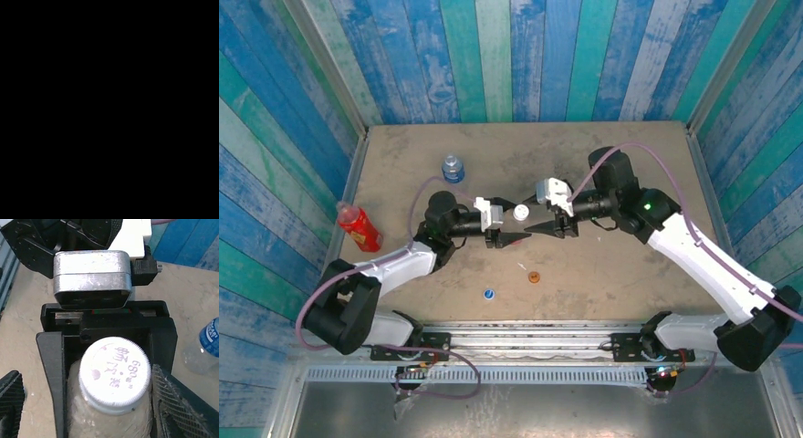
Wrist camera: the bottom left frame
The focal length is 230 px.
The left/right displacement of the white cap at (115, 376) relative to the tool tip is 0.012 meters right.
